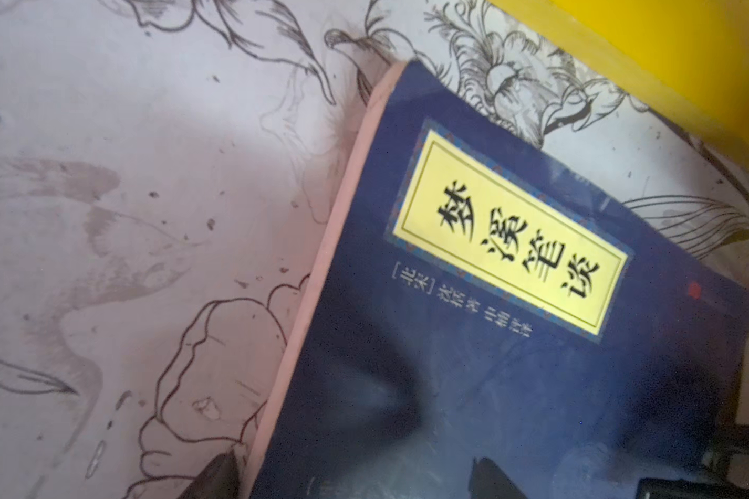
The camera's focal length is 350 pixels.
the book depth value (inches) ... 4.6
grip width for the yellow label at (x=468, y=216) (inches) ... 1.2
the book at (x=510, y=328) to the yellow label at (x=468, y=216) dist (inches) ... 1.5
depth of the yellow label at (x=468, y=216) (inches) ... 4.3
